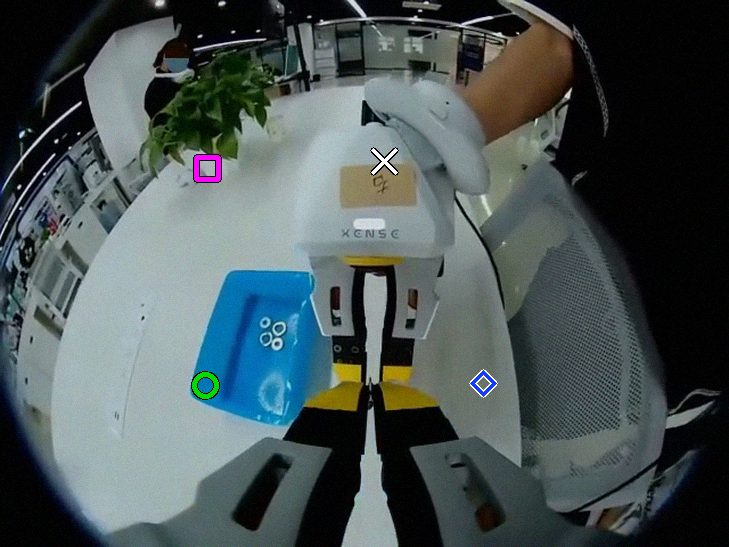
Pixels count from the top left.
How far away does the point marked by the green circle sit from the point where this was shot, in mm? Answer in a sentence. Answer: The point marked by the green circle appears at a camera distance of 200 mm.
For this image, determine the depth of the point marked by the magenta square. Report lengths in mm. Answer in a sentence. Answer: The point marked by the magenta square is at a depth of 521 mm.
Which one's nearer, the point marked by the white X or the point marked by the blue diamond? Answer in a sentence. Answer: Of the point marked by the white X and the point marked by the blue diamond, the lower depth value goes to the point marked by the white X.
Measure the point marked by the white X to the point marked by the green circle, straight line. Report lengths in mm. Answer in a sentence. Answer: The distance of the point marked by the white X from the point marked by the green circle is about 276 mm.
